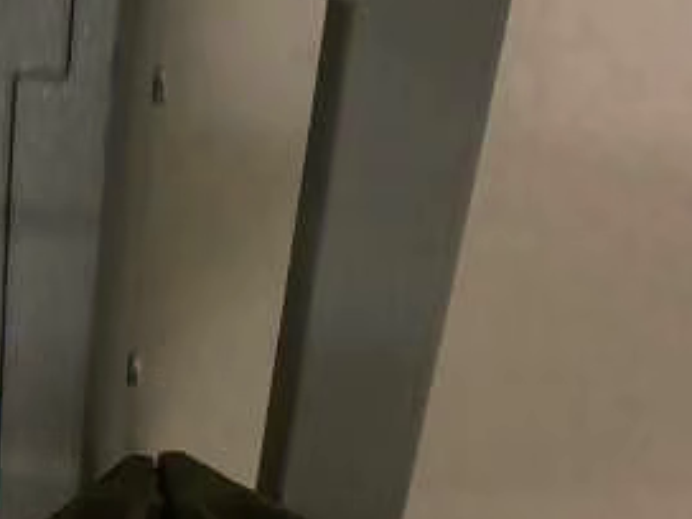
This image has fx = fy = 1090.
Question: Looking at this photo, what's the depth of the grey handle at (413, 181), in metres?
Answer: 0.115

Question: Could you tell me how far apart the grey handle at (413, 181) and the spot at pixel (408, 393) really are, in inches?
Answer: 0.9

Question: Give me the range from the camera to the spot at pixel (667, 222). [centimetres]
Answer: 21.2

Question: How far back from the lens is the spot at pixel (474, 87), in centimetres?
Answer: 11.3

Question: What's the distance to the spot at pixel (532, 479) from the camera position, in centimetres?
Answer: 22.7

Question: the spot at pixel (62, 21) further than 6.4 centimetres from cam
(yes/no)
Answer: Yes.

